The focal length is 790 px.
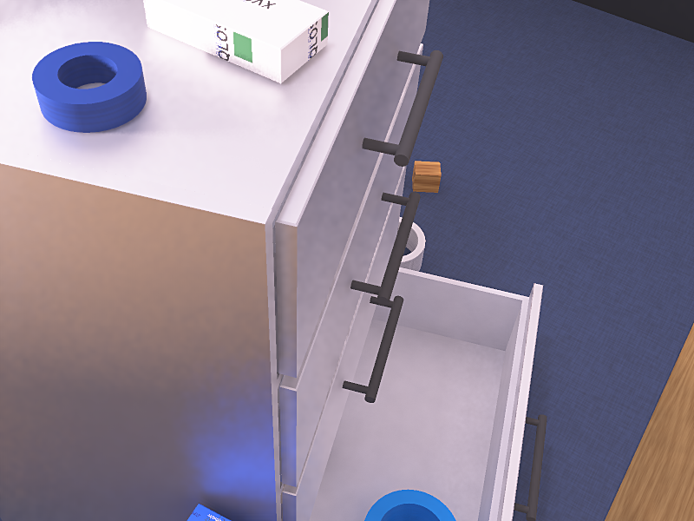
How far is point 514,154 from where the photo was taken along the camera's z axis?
1428mm

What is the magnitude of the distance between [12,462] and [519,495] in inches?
23.46

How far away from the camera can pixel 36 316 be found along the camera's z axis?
1.686 ft

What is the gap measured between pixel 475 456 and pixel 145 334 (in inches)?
24.46

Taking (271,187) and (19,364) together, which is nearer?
(271,187)

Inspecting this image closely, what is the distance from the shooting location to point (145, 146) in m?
0.426

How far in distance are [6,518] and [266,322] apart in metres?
0.544

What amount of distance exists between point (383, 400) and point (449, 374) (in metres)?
0.102

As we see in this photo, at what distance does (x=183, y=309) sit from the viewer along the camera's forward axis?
1.521ft

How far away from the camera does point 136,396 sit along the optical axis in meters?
0.557

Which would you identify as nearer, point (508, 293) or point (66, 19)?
point (66, 19)

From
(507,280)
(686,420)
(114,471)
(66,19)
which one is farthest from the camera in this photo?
(686,420)

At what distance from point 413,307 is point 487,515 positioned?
326 millimetres

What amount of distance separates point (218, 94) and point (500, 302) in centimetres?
66.8

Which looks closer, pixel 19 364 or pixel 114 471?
pixel 19 364

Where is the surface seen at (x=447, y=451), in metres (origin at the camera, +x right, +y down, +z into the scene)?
(0.128, 0.243, 1.009)

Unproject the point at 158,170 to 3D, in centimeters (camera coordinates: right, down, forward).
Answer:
(-9.9, -4.7, 41.4)

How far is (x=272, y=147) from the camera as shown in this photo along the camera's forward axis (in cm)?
43.1

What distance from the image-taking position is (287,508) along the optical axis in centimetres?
66.6

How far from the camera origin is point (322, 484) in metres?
0.970

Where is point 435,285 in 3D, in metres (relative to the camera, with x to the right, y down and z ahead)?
(0.119, 0.033, 1.056)

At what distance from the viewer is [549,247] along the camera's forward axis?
4.186ft

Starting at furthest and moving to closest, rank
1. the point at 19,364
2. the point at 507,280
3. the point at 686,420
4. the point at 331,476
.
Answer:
the point at 686,420
the point at 507,280
the point at 331,476
the point at 19,364
